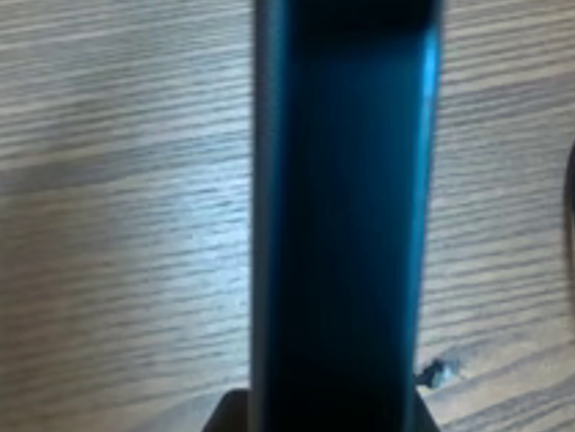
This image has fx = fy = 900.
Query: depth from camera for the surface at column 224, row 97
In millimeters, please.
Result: 337 millimeters.
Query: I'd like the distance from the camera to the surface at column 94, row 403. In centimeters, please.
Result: 32.5 centimeters.
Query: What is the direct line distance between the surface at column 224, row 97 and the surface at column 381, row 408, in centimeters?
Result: 28.3 centimeters.
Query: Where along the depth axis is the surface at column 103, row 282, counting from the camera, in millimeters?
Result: 327 millimeters.
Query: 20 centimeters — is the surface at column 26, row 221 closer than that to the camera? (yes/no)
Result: No.
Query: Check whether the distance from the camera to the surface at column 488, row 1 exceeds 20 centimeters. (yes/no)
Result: Yes.
